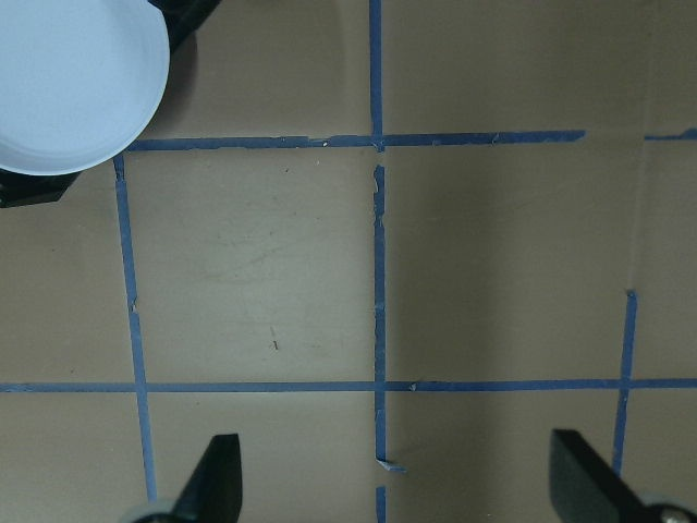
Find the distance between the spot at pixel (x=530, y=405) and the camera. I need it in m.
0.506 m
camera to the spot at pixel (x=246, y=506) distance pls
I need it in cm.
53.5 cm
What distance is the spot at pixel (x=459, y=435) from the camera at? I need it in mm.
514 mm
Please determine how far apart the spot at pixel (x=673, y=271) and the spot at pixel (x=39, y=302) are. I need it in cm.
61.2 cm
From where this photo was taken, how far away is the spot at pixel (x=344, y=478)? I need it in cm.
52.6 cm
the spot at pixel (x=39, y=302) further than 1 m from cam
No
